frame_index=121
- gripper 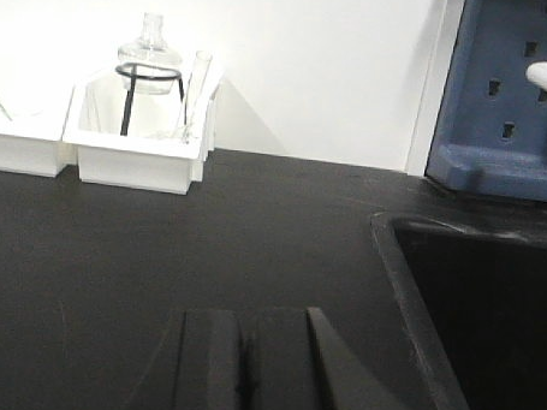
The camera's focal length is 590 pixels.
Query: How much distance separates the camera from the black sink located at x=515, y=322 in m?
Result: About 0.792 meters.
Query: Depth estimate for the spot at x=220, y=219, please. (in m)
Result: About 0.668 meters.
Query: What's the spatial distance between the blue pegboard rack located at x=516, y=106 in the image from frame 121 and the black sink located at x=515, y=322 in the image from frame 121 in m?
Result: About 0.313 meters.
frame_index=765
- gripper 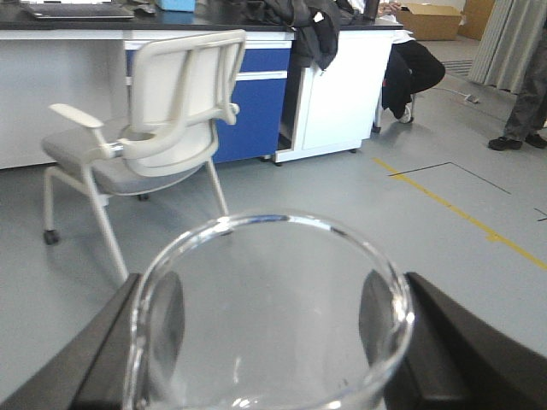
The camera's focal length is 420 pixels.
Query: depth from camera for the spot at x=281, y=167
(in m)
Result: About 2.421 meters.
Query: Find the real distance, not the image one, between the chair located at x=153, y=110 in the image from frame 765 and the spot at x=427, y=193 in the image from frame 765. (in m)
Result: About 1.663 meters.
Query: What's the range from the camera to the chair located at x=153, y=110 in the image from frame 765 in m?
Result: About 1.169 meters.
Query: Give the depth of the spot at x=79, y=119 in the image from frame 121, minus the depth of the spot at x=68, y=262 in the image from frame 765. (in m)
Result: -0.900 meters.
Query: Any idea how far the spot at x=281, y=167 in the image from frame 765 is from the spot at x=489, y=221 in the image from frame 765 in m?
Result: About 1.117 meters.
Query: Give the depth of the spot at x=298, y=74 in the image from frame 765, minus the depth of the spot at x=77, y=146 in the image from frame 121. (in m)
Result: 1.548 meters.
